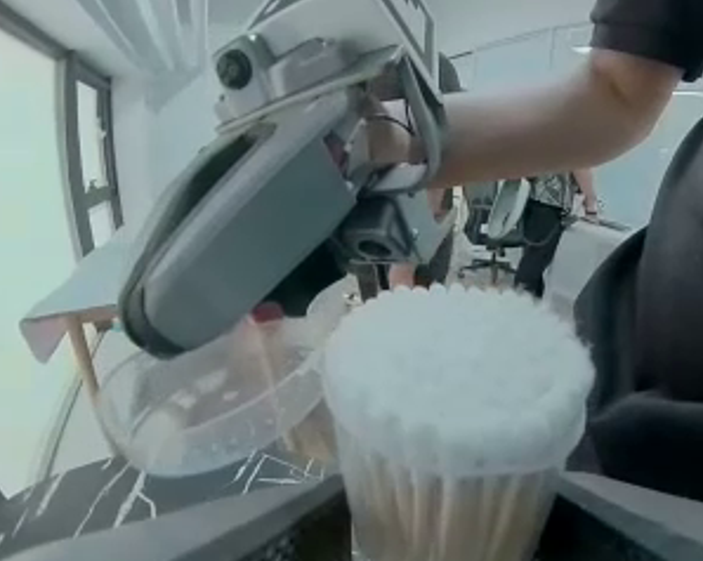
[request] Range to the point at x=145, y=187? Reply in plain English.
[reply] It's roughly 2985 millimeters from the lens.
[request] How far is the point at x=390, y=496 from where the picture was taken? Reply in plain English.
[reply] It's about 68 millimeters away.
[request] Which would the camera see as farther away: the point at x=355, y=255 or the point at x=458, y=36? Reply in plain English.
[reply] The point at x=458, y=36 is more distant.
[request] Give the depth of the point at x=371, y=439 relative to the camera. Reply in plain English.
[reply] Its depth is about 64 millimeters.
